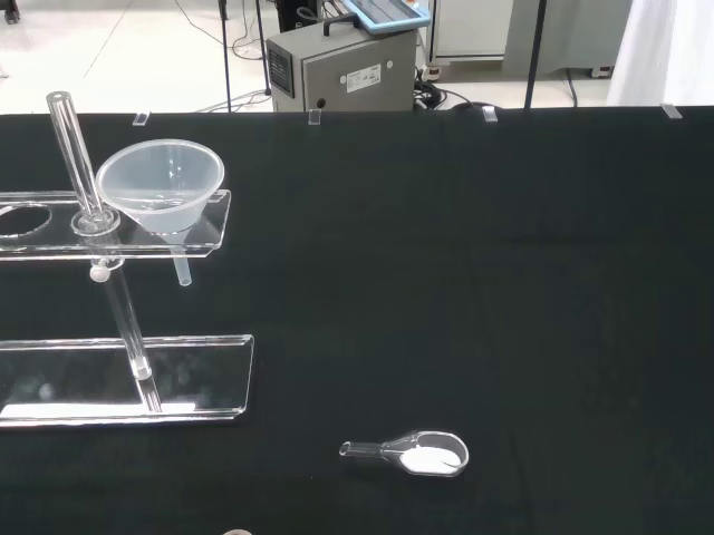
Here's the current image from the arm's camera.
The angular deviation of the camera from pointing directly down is 50°.
